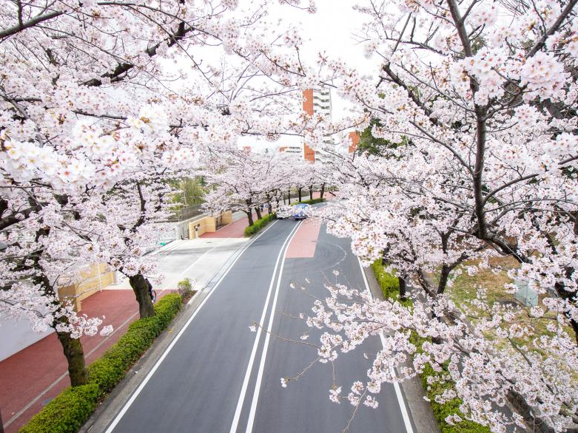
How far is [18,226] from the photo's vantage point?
21.2 feet

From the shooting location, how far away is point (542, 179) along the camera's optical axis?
359cm

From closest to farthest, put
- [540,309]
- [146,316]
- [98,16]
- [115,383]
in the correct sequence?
1. [98,16]
2. [540,309]
3. [115,383]
4. [146,316]

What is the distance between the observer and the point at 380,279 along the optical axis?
12.3 metres

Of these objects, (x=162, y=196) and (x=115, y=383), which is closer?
(x=115, y=383)

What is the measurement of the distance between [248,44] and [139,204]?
854 centimetres

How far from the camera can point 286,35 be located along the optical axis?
3615mm

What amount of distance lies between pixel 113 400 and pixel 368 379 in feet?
20.2

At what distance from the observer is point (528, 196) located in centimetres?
468

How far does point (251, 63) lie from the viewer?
159 inches

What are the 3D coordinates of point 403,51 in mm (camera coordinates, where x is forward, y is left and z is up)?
(4078, -1542, 2205)

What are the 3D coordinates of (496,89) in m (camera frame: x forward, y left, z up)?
(2.26, -1.57, 0.95)

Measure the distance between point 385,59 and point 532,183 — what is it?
2.83 m

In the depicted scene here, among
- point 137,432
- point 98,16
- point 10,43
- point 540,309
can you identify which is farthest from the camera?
point 137,432

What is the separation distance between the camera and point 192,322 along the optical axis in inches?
444

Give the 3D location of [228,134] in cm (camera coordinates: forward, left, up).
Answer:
(389, 73, 102)

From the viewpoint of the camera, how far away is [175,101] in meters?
4.08

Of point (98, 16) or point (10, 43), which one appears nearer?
point (98, 16)

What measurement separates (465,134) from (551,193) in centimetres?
275

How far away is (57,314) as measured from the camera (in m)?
6.33

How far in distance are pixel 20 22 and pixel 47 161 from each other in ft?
5.82

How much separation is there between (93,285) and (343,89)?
1480 cm
